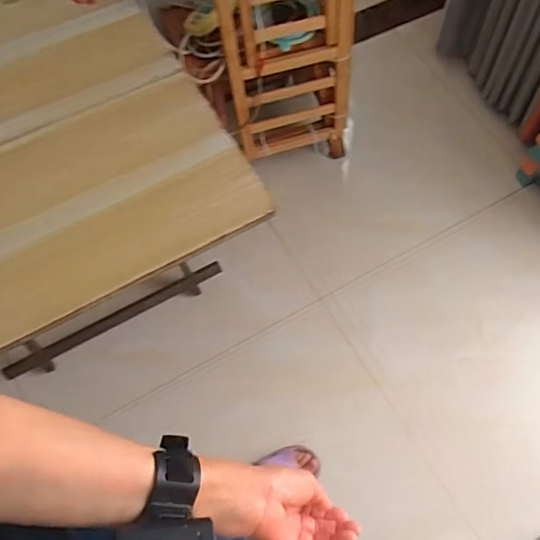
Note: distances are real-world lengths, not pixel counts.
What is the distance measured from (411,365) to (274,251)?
1.552 feet

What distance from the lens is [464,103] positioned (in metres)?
1.612

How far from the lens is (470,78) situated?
5.277 ft

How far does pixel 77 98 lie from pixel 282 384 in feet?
2.606

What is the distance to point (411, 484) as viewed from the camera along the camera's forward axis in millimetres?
1188

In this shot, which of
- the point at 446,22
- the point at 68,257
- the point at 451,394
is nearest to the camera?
the point at 68,257

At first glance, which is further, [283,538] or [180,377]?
[180,377]

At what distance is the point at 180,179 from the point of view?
100.6 centimetres

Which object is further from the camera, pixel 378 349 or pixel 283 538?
pixel 378 349

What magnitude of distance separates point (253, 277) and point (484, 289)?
0.633 m

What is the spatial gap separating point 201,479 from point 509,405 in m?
1.070

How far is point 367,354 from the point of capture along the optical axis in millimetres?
1346

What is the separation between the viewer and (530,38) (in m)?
1.384

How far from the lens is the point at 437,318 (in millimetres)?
1354

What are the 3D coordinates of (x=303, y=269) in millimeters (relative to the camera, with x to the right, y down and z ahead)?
(96, 3, 1421)

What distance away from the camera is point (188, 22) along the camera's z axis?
47.29 inches

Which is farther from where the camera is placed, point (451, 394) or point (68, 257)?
point (451, 394)

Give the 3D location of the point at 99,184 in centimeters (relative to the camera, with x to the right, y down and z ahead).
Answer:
(-31.2, -15.5, 103.0)

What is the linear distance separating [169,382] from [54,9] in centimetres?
89.5

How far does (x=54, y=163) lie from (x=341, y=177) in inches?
32.34

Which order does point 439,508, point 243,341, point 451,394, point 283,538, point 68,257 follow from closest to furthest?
point 283,538 → point 68,257 → point 439,508 → point 451,394 → point 243,341

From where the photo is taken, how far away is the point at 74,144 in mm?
1053

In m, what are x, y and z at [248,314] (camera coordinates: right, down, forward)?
(-0.051, 0.124, 1.407)
